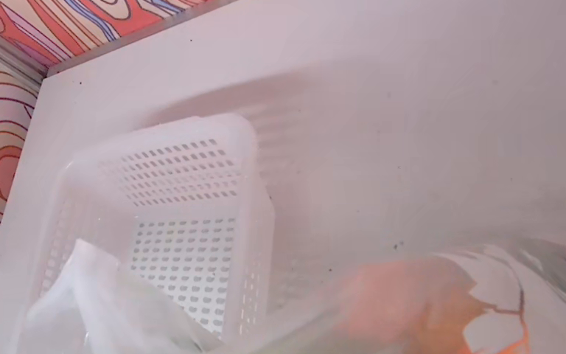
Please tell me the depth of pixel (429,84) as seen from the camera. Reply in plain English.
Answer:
0.467m.
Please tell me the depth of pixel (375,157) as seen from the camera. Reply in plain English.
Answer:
0.463m.
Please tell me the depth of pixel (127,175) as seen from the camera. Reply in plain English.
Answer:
0.512m.
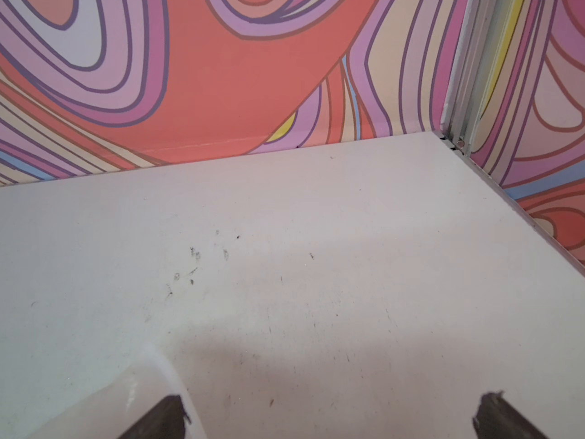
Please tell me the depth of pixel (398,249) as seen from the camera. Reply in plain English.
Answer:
0.255m.
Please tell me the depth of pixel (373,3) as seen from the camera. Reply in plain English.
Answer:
0.357m.
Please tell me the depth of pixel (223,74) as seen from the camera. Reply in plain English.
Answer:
0.386m.
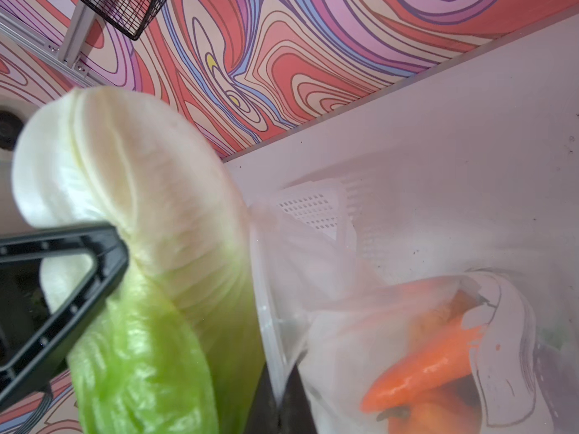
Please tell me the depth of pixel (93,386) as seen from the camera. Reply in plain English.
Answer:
0.099m.
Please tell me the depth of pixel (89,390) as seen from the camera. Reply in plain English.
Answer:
0.099m.
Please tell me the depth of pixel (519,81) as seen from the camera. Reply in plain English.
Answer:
0.394m.
